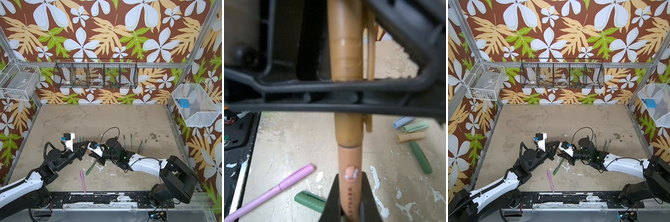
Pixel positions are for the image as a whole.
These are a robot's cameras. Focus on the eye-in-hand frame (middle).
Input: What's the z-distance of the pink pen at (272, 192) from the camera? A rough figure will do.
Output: About 21 centimeters from the camera.
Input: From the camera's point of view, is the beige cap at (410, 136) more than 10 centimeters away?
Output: Yes
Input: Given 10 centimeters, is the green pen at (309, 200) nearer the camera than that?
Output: No
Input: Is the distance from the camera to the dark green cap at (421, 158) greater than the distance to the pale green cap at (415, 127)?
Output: No
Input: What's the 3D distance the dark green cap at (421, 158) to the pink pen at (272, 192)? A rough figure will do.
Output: They're about 26 centimeters apart.
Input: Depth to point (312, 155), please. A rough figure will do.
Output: Point (312, 155) sits about 25 centimeters away.
